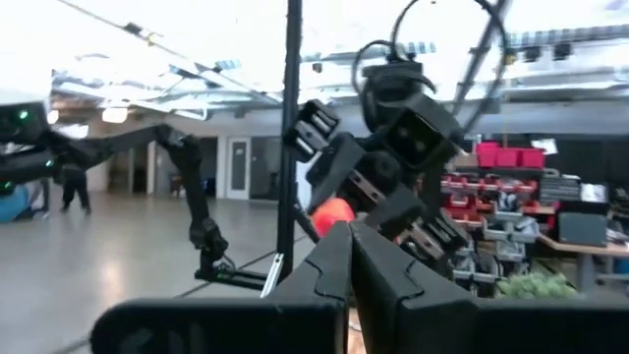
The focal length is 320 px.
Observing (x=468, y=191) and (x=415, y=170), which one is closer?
(x=415, y=170)

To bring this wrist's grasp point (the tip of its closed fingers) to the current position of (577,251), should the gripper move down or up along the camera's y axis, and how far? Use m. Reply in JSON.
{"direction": "down", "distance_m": 0.414}

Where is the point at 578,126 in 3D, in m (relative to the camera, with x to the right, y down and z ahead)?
(3.560, -0.704, 4.262)

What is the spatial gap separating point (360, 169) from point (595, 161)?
17.359ft

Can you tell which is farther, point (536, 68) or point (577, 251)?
point (536, 68)

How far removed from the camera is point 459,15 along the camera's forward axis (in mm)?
3133

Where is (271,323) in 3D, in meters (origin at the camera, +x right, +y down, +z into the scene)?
(-0.005, 0.016, 0.035)

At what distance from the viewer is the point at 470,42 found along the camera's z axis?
11.403 ft

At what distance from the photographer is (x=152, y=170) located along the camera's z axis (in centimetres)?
561.6

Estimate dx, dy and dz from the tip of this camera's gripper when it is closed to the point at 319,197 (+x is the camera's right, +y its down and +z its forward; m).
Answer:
(-0.008, -0.005, 0.123)

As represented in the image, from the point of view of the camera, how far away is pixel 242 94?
209.09 inches

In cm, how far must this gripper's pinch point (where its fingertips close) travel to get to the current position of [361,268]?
2.5

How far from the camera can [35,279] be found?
116.25 inches

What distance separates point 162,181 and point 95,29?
2.839 meters

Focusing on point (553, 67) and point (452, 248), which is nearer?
point (452, 248)

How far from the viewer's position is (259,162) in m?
5.565

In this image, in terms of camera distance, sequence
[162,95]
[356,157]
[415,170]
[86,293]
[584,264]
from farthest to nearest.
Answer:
[162,95], [86,293], [584,264], [415,170], [356,157]

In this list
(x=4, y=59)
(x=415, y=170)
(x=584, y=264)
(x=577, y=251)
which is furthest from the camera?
(x=4, y=59)

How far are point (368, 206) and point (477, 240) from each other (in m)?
2.214

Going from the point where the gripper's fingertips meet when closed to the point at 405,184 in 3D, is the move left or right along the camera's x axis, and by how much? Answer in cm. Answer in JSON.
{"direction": "right", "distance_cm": 6.9}

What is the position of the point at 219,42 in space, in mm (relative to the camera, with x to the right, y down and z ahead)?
(-1206, -1694, 3952)

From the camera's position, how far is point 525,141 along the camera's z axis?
4.471 m

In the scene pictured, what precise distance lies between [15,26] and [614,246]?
18.490ft

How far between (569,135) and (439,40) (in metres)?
2.409

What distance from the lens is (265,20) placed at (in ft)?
11.714

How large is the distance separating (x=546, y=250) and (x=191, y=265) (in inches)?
130.14

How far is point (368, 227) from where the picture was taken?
99mm
